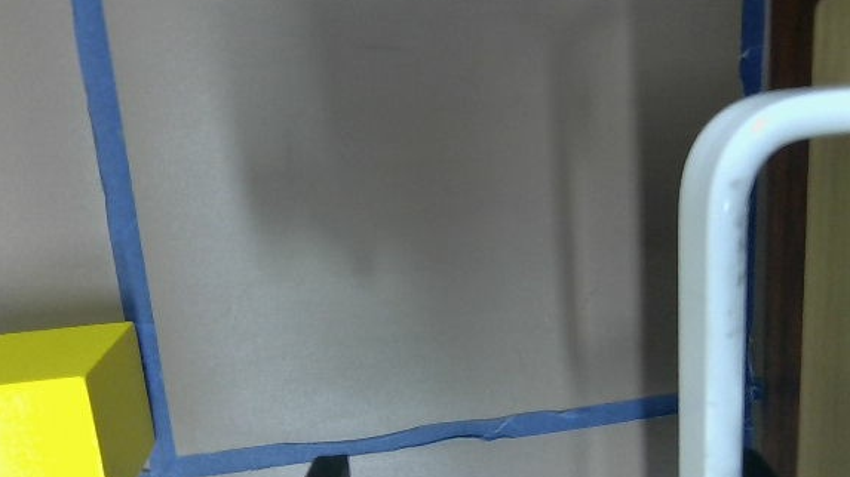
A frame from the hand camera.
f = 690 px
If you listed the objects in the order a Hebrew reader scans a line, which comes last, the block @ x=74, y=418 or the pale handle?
the block
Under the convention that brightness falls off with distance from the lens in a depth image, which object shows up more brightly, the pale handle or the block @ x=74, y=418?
the pale handle
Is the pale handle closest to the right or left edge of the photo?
right
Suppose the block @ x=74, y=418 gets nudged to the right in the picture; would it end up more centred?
yes
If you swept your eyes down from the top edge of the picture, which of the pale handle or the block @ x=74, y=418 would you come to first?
the pale handle
